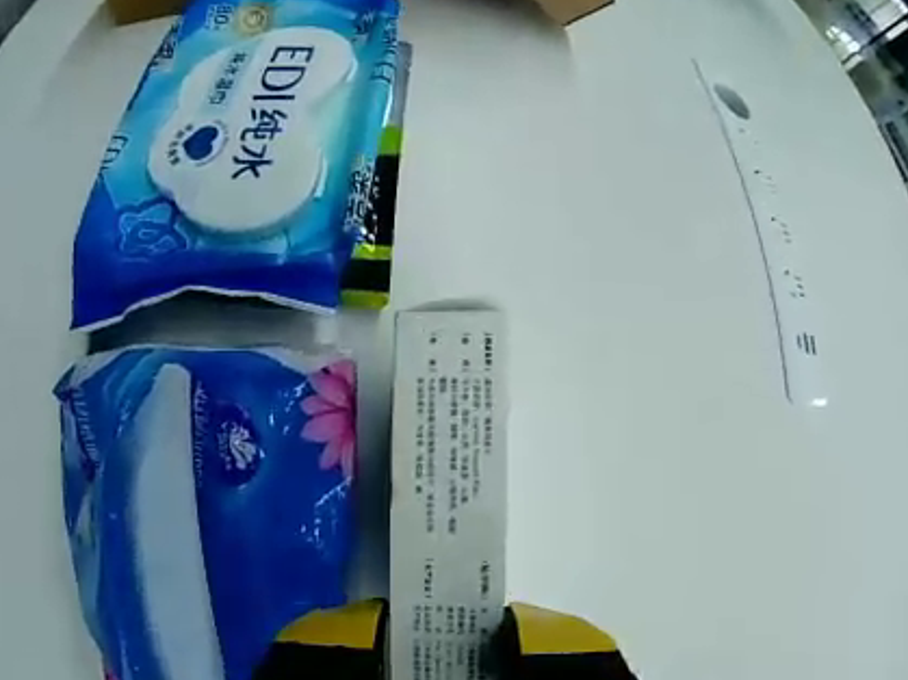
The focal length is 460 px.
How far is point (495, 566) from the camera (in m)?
0.102
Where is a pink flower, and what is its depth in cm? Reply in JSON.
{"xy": [198, 505], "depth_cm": 9.5}
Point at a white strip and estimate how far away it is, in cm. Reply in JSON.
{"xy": [770, 245], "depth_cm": 24.5}
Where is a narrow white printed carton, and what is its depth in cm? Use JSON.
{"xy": [447, 505], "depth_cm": 10.6}
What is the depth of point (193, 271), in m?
0.122
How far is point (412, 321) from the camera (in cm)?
11.4
